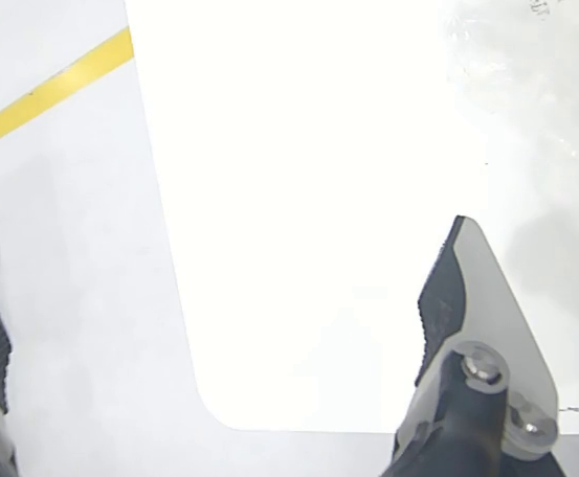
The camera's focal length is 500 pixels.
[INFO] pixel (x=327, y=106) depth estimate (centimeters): 47.1
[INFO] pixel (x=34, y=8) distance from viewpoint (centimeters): 153.1
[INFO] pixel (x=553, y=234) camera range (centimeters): 40.1
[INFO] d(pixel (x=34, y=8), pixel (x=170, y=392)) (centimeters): 132.8
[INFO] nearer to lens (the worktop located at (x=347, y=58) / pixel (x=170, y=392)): worktop located at (x=347, y=58)
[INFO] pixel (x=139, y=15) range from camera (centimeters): 56.6
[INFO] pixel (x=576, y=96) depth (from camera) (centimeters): 38.5
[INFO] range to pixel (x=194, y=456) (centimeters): 133.5
